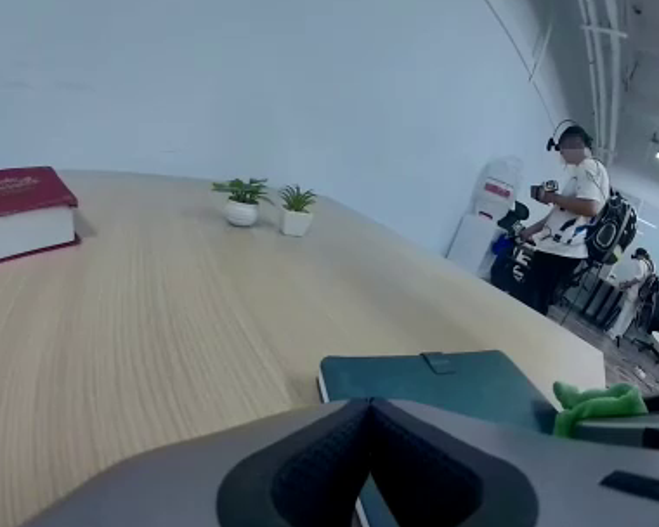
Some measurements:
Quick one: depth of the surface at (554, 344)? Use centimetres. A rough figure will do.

33 cm

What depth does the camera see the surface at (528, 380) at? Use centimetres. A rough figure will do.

21 cm

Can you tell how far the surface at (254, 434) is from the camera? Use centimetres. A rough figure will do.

8 cm

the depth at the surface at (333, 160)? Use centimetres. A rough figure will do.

101 cm

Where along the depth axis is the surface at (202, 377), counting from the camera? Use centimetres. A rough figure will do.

17 cm

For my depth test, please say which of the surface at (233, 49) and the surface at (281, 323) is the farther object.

The surface at (233, 49)

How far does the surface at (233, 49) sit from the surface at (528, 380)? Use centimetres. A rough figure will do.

102 cm

